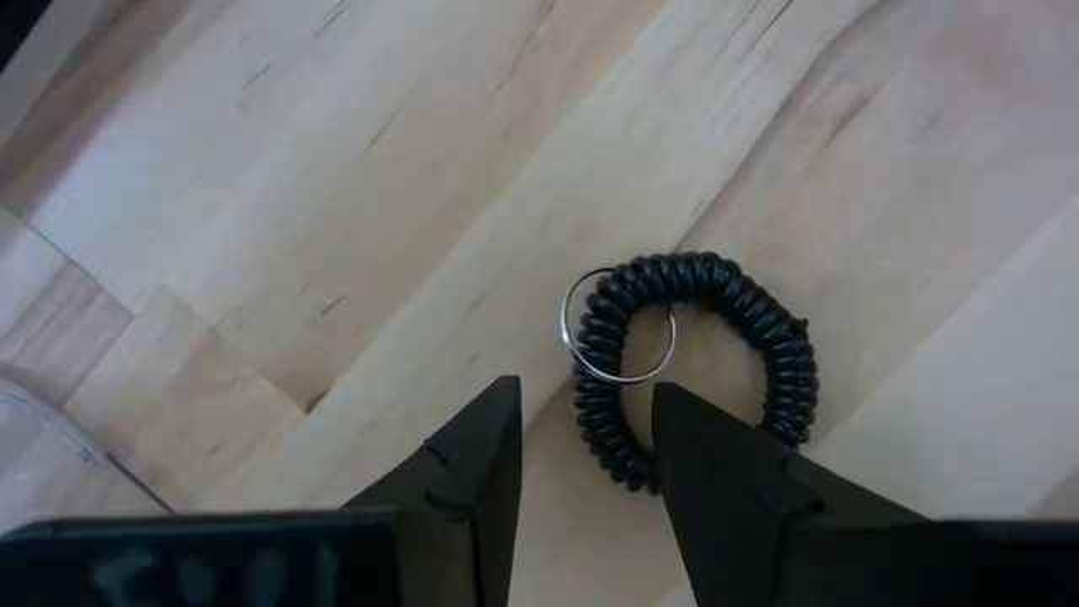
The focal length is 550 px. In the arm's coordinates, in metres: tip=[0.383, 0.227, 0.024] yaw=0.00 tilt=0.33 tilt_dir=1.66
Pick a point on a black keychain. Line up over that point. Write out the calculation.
Black keychain: pixel (693, 365)
Where the gripper would land: (590, 390)
Error right in the picture: about 0.024 m
Error up in the picture: about 0.005 m
Picture right, in the arm's axes = (cos(yaw), sin(yaw)) = (cos(0.00), sin(0.00)) = (1.000, 0.000)
Picture up, in the arm's axes = (-sin(yaw), cos(yaw)) = (0.000, 1.000)
Move = error right * picture right + error up * picture up = 0.024 * (1.000, 0.000) + 0.005 * (0.000, 1.000) = (0.024, 0.005) m
Target = tip + move = (0.383, 0.227) + (0.024, 0.005) = (0.407, 0.232) m
Length of the move = sqrt(0.024^2 + 0.005^2) = 0.025 m
Lined up before the move (within 0.02 m)? 0.025 >= 0.02, so no
